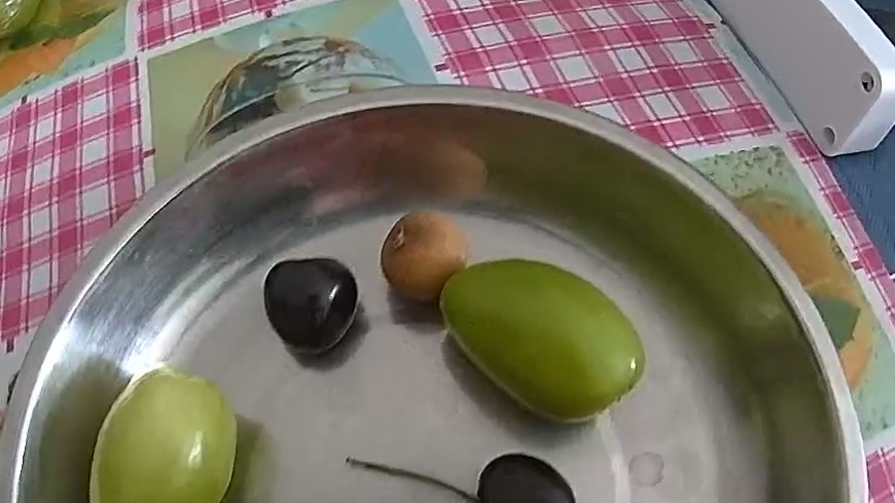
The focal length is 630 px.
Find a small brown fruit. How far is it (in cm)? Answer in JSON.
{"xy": [424, 249], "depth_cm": 17.5}
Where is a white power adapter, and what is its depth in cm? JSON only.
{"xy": [847, 82], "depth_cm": 17.2}
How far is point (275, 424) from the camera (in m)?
0.185
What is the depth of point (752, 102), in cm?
20.9
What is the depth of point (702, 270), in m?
0.166
